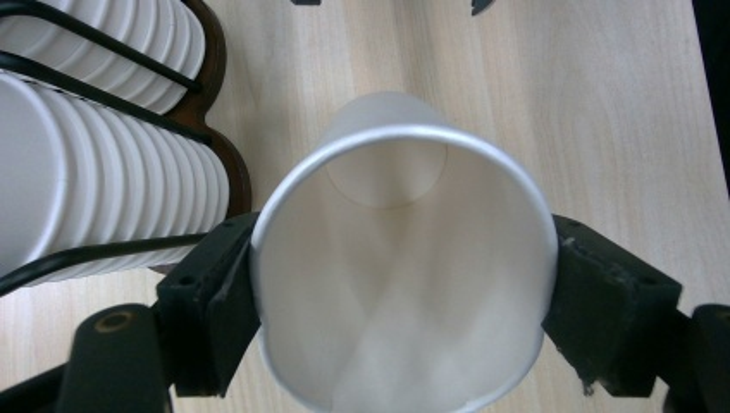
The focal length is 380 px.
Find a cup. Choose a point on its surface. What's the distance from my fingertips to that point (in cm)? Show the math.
Where the fingertips would meet: pixel (396, 231), depth ≈ 11.4 cm
Cup: pixel (403, 243), depth ≈ 17.9 cm
Forward = object depth − fingertip depth = 17.9 − 11.4 = 6.5 cm
Right of the fingertips ≈ 0.9 cm
Down from the fingertips ≈ 1.0 cm
Straight-line distance = √(forward² + right² + down²) = √(6.5² + 0.9² + 1.0²) = 6.6 cm
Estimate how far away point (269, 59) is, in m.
0.252
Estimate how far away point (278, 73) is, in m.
0.251
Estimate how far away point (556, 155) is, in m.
0.214
